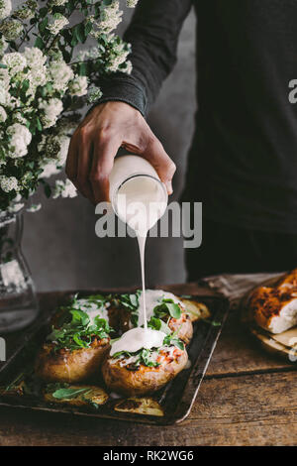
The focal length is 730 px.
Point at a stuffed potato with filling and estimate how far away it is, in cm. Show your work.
Pixel: (74, 343)
Edge pixels: (52, 381), (100, 299)
Apparent size = sqrt((100 - 52)**2 + (381 - 299)**2) = 95 px
Real size ~ 10.0 cm
Depth = focal length * real size / apparent size = 730 * 10.0 / 95 = 76.8 cm
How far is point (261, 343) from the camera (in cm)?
82.6
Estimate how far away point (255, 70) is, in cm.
99.8
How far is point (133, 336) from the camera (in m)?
0.77
